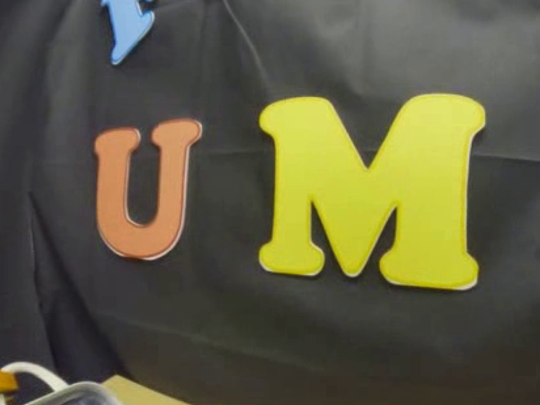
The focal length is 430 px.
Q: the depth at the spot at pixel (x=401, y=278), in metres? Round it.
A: 0.61 m
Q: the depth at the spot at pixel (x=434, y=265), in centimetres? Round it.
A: 58 cm
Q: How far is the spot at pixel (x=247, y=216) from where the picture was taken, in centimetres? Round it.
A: 73 cm
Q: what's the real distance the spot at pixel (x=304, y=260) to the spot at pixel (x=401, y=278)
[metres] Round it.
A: 0.16 m
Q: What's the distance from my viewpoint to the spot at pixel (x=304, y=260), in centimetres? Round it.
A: 67 cm
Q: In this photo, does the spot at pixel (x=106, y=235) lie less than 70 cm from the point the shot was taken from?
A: nope
